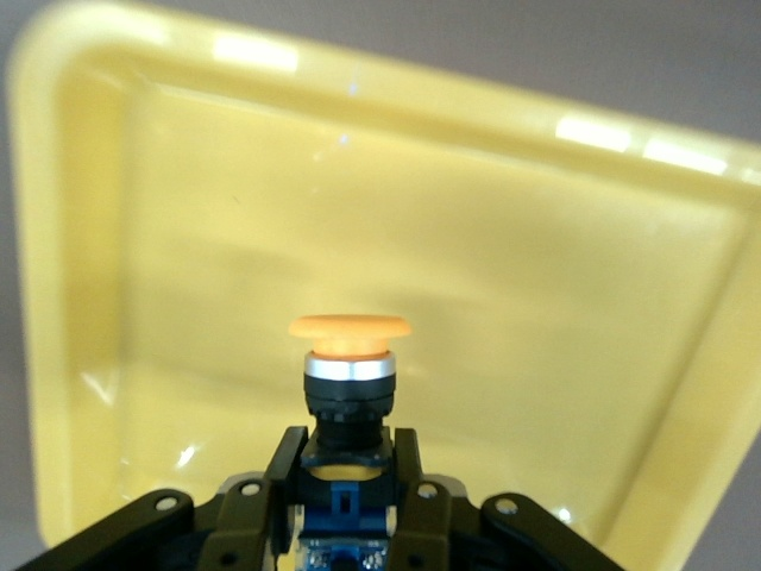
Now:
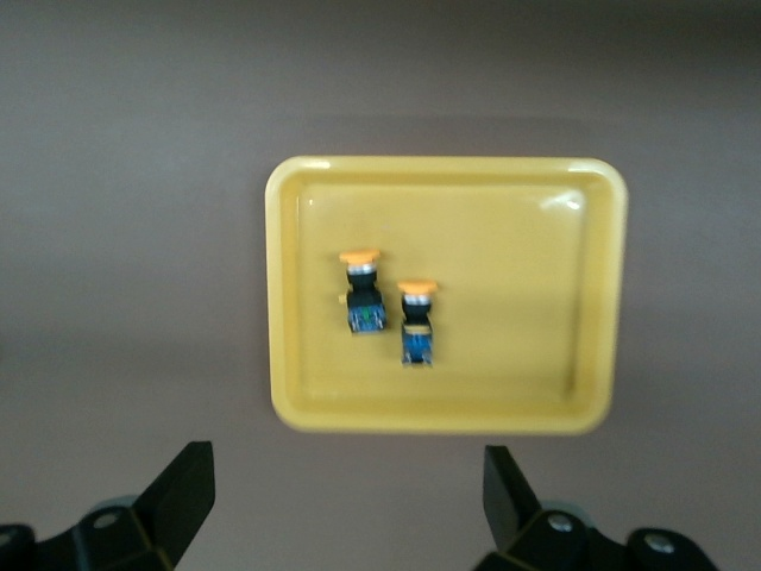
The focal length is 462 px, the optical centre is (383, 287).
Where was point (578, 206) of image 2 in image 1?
[726, 246]
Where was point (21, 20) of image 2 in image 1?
out of view
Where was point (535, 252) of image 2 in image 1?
[616, 319]
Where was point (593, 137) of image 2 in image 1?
out of view
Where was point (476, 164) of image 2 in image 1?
[564, 121]
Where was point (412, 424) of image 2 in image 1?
out of view
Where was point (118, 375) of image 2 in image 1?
out of view
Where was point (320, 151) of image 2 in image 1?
[191, 4]
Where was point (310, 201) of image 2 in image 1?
[159, 128]
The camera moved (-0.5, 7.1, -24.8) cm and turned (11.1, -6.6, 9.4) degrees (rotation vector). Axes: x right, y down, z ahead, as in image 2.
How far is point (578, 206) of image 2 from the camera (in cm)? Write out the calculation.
In image 1: (726, 246)
Lens distortion: small
Corrected for the turn = (726, 246) rotated by (-11.1, 6.6, -9.4) degrees = (807, 271)
Shift in x = 807 - 578 = 229 px
Pixels from centre = 807 - 383 = 424 px
Depth = (focal length · move right - pixels from centre · move ahead) / shift = (462 · (-0.5) - 424 · (-24.8)) / 229 = (-231 - (-10515.2)) / 229 = 10284.2 / 229 = 44.9 cm
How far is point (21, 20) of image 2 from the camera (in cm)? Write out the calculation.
In image 1: out of view, so can't triangulate
Estimated depth ≈ 43.8 cm
